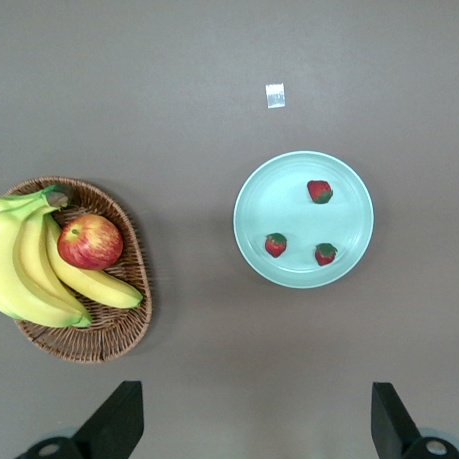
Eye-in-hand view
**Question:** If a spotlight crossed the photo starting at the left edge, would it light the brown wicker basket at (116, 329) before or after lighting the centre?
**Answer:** before

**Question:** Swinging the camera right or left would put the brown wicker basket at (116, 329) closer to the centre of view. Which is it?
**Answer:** left

